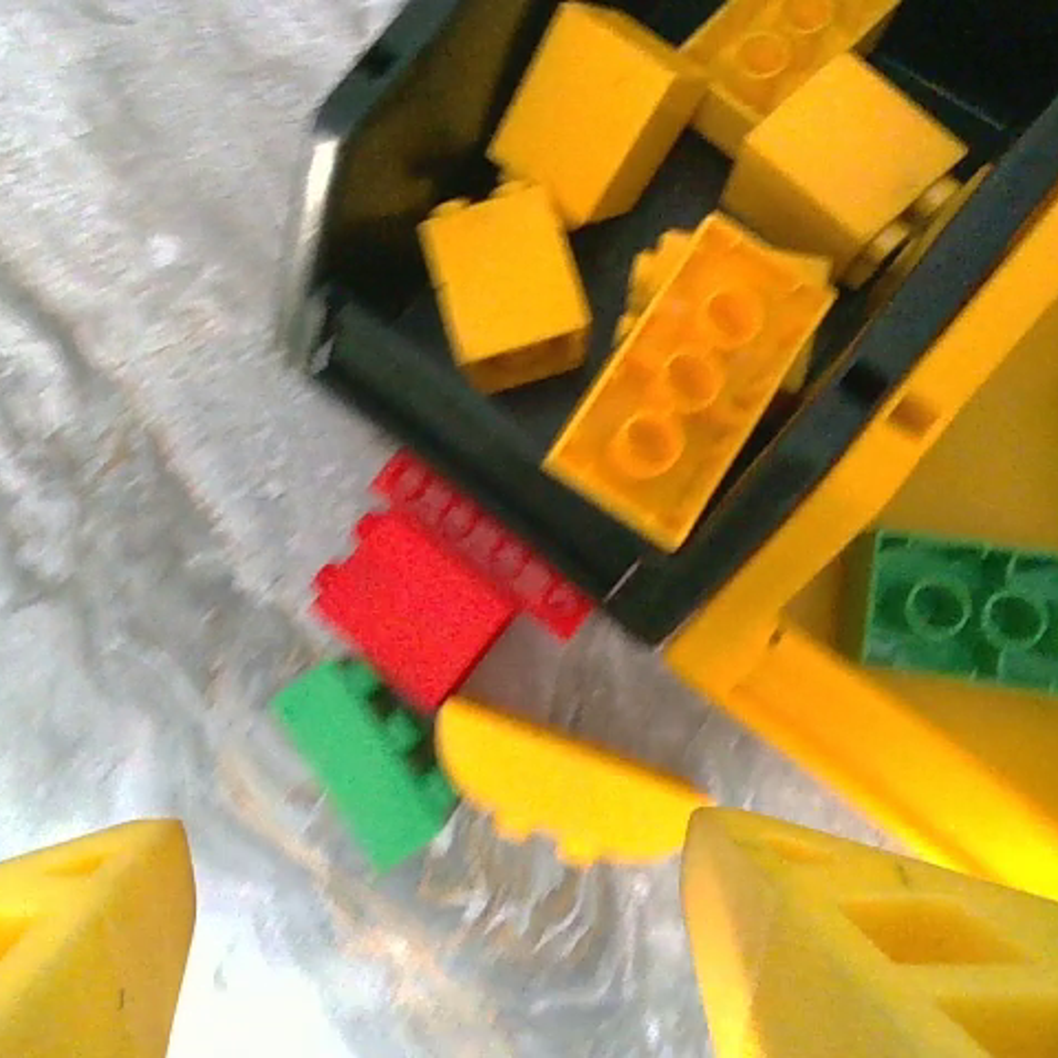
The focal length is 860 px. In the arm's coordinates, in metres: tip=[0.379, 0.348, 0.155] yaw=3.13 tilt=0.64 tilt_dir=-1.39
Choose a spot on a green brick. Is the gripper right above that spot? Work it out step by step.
Green brick: pixel (364, 743)
Spot straight below the gripper: (500, 768)
Error right in the image ≈ -0.032 m
Error up in the image ≈ 0.006 m
Image right, in the arm's axes = (cos(yaw), sin(yaw)) = (cos(3.13), sin(3.13)) = (-1.000, 0.012)
Image up, in the arm's axes = (-sin(yaw), cos(yaw)) = (-0.012, -1.000)
Move = error right × image right + error up × image up = -0.032 × (-1.000, 0.012) + 0.006 × (-0.012, -1.000) = (0.032, -0.006) m
Goal = tip + move = (0.379, 0.348) + (0.032, -0.006) = (0.411, 0.342) m
Distance to move = √(0.032² + (-0.006)²) = 0.033 m
Lined up (within 0.02 m)? 0.033 ≥ 0.02, so no
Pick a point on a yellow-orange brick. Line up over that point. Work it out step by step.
Yellow-orange brick: pixel (653, 439)
Spot straight below the gripper: (500, 768)
Error right in the image ≈ 0.035 m
Error up in the image ≈ 0.067 m
Image right, in the arm's axes = (cos(yaw), sin(yaw)) = (cos(3.13), sin(3.13)) = (-1.000, 0.012)
Image up, in the arm's axes = (-sin(yaw), cos(yaw)) = (-0.012, -1.000)
Move = error right × image right + error up × image up = 0.035 × (-1.000, 0.012) + 0.067 × (-0.012, -1.000) = (-0.036, -0.067) m
Goal = tip + move = (0.379, 0.348) + (-0.036, -0.067) = (0.343, 0.281) m
Distance to move = √((-0.036)² + (-0.067)²) = 0.076 m
Lined up already (within 0.02 m)? 0.076 ≥ 0.02, so no
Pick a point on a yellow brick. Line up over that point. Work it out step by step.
Yellow brick: pixel (605, 104)
Spot straight below the gripper: (500, 768)
Error right in the image ≈ 0.030 m
Error up in the image ≈ 0.150 m
Image right, in the arm's axes = (cos(yaw), sin(yaw)) = (cos(3.13), sin(3.13)) = (-1.000, 0.012)
Image up, in the arm's axes = (-sin(yaw), cos(yaw)) = (-0.012, -1.000)
Move = error right × image right + error up × image up = 0.030 × (-1.000, 0.012) + 0.150 × (-0.012, -1.000) = (-0.032, -0.150) m
Goal = tip + move = (0.379, 0.348) + (-0.032, -0.150) = (0.347, 0.198) m
Distance to move = √((-0.032)² + (-0.150)²) = 0.153 m
Lined up already (within 0.02 m)? 0.153 ≥ 0.02, so no
